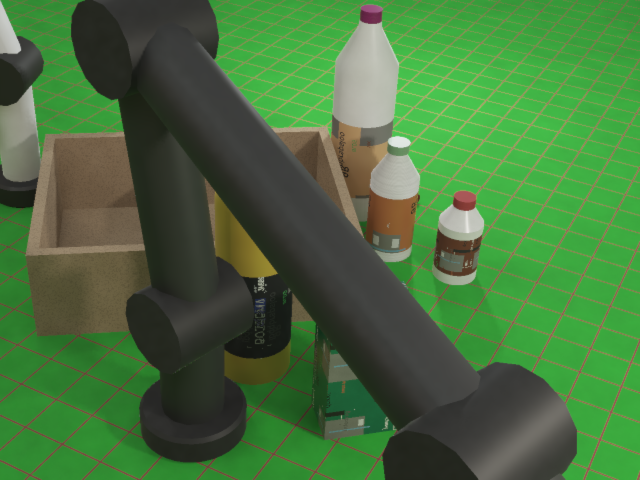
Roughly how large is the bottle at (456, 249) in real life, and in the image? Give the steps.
True size ≈ 13.0 cm
Opposite edges: (452, 284), (465, 191)
Apparent size = √((465 − 452)² + (284 − 191)²) = 94 px
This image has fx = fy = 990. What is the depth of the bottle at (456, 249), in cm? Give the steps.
Distance from the camera = focal length × true size ÷ apparent size = 990 × 13.0 ÷ 94 = 136.9 cm
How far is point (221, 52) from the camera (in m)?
1.95
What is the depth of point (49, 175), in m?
1.30
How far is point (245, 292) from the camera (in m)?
1.00
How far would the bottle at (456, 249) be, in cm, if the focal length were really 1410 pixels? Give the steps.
Distance from the camera = focal length × true size ÷ apparent size = 1410 × 13.0 ÷ 94 = 195.0 cm
